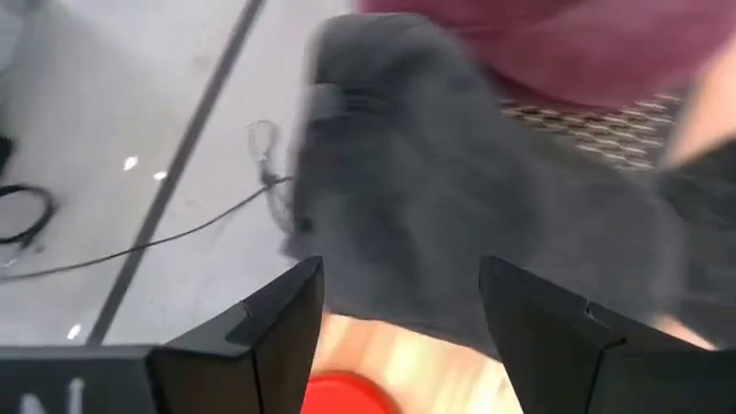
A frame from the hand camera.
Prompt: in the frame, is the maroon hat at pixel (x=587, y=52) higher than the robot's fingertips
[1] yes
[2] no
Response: 1

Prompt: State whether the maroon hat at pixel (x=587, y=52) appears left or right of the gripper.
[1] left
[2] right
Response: 2

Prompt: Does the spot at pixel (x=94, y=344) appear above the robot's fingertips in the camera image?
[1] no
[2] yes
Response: 1

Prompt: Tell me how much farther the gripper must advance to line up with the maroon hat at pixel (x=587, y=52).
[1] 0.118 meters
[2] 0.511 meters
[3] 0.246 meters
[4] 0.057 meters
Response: 1

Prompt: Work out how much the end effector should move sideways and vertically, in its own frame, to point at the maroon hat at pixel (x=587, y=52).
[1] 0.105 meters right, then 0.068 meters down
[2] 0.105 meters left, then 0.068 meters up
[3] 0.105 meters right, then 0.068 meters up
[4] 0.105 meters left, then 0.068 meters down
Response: 3

